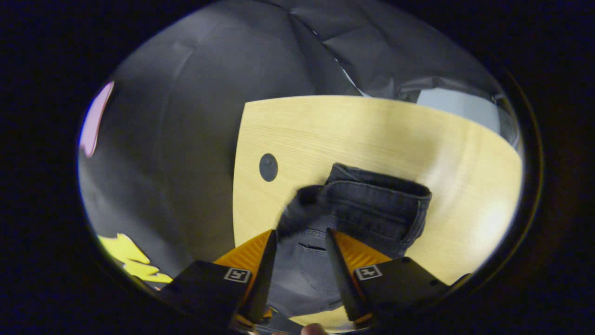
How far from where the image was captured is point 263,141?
0.276m

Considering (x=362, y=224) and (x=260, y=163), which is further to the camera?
(x=260, y=163)

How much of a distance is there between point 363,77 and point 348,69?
0.095 meters

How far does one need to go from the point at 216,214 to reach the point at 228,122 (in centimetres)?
27.2

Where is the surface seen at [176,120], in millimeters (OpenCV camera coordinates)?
(-247, -116, 209)

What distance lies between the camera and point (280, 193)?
0.255 metres

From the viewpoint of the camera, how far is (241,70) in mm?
256

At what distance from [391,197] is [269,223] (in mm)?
239

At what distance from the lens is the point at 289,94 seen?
0.373 meters

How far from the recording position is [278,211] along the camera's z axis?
26.4 cm

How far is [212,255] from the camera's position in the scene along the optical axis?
353mm

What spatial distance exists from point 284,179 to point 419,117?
8.60 inches

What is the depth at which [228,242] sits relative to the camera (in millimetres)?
398

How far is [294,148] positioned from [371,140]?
0.116 m

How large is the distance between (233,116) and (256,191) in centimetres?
20.4

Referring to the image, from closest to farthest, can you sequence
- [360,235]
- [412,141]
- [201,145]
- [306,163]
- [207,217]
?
[412,141] < [360,235] < [306,163] < [201,145] < [207,217]

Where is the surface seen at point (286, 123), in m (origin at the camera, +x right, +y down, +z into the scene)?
(-0.021, -0.090, 0.235)

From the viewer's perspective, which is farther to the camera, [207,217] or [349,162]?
[207,217]

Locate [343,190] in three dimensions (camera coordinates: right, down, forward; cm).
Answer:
(5.1, 2.5, 16.5)

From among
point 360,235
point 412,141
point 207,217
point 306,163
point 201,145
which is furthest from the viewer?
point 207,217

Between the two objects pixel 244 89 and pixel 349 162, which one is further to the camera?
pixel 244 89

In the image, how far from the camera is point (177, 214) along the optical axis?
25.2 centimetres

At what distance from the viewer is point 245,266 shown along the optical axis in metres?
0.074
